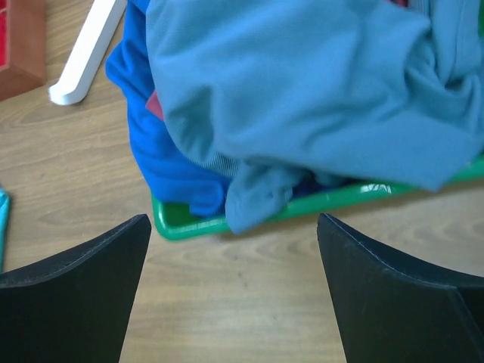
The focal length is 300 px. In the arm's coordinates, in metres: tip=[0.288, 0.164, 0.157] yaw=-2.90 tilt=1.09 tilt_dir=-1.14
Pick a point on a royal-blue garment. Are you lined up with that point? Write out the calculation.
Royal-blue garment: at (174, 178)
Spot straight below the gripper: (289, 230)
Gap right in the image ≈ -0.079 m
Gap up in the image ≈ 0.042 m
Image right, in the arm's axes = (cos(yaw), sin(yaw)) = (cos(-2.90), sin(-2.90)) = (-0.971, -0.239)
Image up, in the arm's axes = (-sin(yaw), cos(yaw)) = (0.239, -0.971)
Move = gap right × image right + gap up × image up = -0.079 × (-0.971, -0.239) + 0.042 × (0.239, -0.971) = (0.087, -0.022) m
Target = tip + move = (0.288, 0.164) + (0.087, -0.022) = (0.375, 0.142) m
Length of the move = √(0.087² + (-0.022)²) = 0.090 m
Lined up (within 0.02 m)? 0.090 ≥ 0.02, so no
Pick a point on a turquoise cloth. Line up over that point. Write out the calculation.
Turquoise cloth: at (277, 90)
Spot straight below the gripper: (289, 230)
Gap right in the image ≈ 0.018 m (measured parallel to the ground, though from here the point appears left of the landing spot)
Gap up in the image ≈ 0.085 m
Image right, in the arm's axes = (cos(yaw), sin(yaw)) = (cos(-2.90), sin(-2.90)) = (-0.971, -0.239)
Image up, in the arm's axes = (-sin(yaw), cos(yaw)) = (0.239, -0.971)
Move = gap right × image right + gap up × image up = 0.018 × (-0.971, -0.239) + 0.085 × (0.239, -0.971) = (0.003, -0.087) m
Target = tip + move = (0.288, 0.164) + (0.003, -0.087) = (0.291, 0.077) m
Length of the move = √(0.003² + (-0.087)²) = 0.087 m
Already lined up (within 0.02 m)? 0.087 ≥ 0.02, so no
